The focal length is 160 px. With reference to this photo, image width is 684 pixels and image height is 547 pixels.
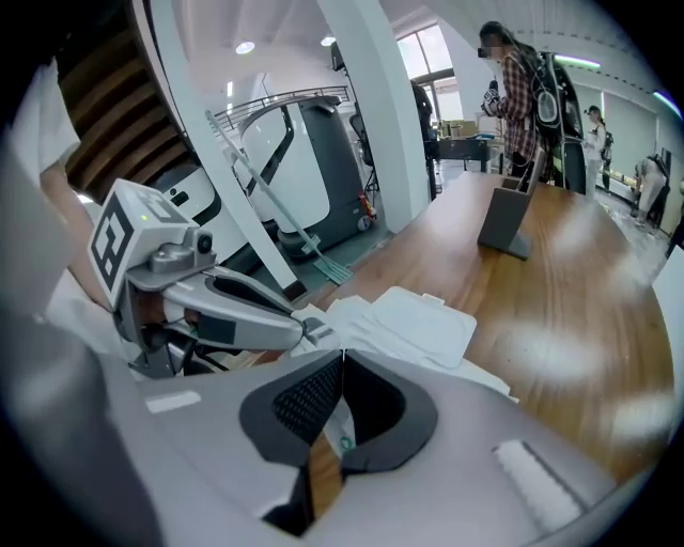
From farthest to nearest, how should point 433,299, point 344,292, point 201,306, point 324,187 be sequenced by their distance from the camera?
point 324,187
point 344,292
point 433,299
point 201,306

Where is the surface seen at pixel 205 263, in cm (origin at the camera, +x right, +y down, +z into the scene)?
(-12.8, -0.7, 12.2)

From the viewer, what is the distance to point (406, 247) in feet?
0.924

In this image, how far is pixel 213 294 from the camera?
9.4 centimetres

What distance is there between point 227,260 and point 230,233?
0.706 feet

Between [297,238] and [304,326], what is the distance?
1057mm

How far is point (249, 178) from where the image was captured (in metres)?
1.368

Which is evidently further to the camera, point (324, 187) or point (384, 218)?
point (384, 218)

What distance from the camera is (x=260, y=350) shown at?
0.327 ft

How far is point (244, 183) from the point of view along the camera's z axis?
4.656ft

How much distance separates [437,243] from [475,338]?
0.179 metres

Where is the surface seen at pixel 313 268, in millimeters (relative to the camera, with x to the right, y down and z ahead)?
(-212, -14, 1114)

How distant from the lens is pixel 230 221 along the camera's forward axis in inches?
42.70

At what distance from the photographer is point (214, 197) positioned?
100.6cm

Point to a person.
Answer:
(518, 91)

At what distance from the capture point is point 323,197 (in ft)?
3.267

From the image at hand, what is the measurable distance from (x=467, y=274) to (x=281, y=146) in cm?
105.7

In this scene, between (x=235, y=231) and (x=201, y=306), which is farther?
(x=235, y=231)
